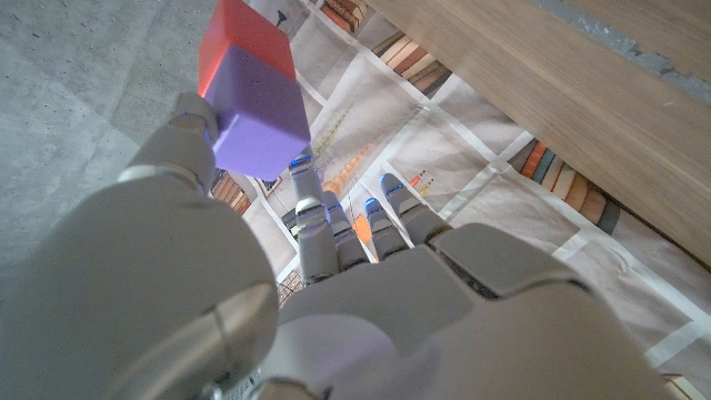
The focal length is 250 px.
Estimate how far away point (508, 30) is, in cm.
29.1
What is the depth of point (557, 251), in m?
0.401
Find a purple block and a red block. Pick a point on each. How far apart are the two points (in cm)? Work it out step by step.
Purple block: at (252, 96), depth ≈ 11.9 cm
Red block: at (238, 28), depth ≈ 13.3 cm
Gap across the image ≈ 4.1 cm
Depth gap = 13.3 - 11.9 = 1.4 cm
Total distance = sqrt(gap across the image^2 + depth gap^2) = sqrt(4.1^2 + 1.4^2) = 4.3 cm
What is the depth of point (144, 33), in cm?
66.7
